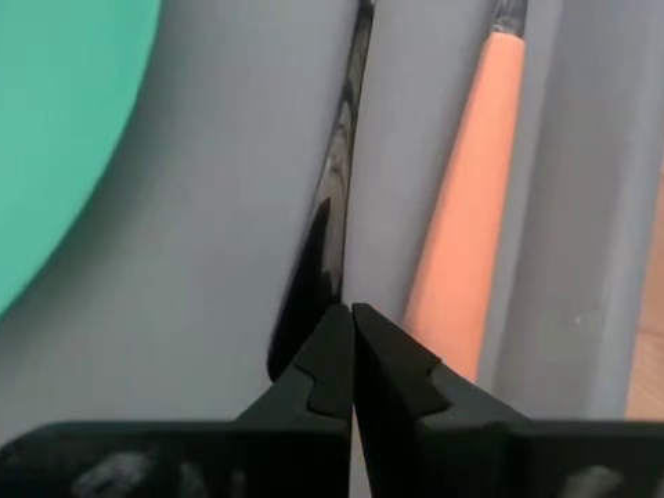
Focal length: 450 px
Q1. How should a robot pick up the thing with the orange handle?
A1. Grip across the middle of its handle.

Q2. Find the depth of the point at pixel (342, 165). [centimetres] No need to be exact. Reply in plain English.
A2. Depth: 11 cm.

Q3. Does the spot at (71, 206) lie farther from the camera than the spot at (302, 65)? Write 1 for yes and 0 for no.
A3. 0

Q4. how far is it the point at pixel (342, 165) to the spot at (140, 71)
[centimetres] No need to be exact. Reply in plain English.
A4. Close to 5 cm.

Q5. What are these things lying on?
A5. A smooth grey tray or bin.

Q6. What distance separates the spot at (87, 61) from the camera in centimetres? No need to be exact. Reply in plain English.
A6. It's about 10 cm away.

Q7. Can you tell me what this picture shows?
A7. A black gripper is over a grey tray or bin holding a shiny dark metal handle, an orange-handled tool and a round green item.

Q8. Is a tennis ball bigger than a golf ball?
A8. Yes, a tennis ball is bigger than a golf ball.

